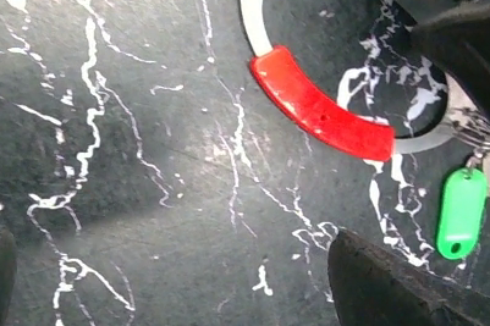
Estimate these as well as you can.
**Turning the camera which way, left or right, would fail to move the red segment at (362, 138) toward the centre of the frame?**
left

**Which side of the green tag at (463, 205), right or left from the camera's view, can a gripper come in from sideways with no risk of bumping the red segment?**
right

